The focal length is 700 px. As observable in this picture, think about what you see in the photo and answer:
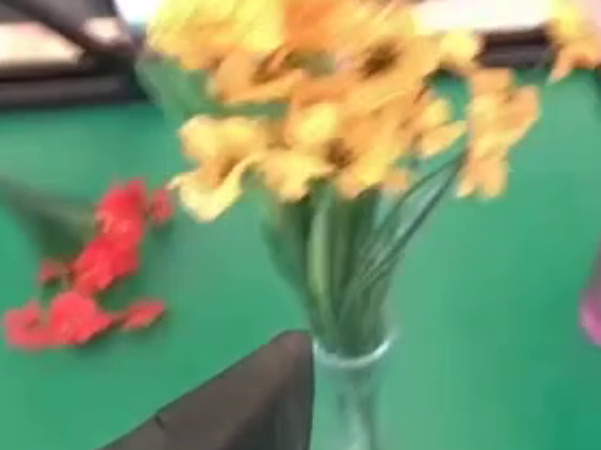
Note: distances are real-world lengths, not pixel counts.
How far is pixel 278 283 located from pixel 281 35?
13.97 inches

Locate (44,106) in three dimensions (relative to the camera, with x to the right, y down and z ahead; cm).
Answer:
(-25.5, -11.9, 75.3)

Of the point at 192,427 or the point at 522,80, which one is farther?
the point at 522,80

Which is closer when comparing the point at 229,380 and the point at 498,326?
the point at 229,380

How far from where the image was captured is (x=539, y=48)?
2.602 ft

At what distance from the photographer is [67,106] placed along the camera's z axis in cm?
75.4

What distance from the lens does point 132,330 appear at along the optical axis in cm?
53.3

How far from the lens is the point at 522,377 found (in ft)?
1.562

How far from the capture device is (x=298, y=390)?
0.090 m

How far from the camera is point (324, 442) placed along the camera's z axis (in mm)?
449

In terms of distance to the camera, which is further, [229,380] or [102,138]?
[102,138]

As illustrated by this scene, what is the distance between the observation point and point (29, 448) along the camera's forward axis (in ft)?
1.535

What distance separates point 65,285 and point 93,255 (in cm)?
3.3

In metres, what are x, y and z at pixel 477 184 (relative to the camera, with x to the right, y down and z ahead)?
(0.065, -0.015, 0.250)

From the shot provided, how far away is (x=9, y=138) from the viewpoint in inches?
28.32

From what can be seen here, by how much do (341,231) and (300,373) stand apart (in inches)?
7.64

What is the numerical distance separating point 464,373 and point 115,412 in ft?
0.784
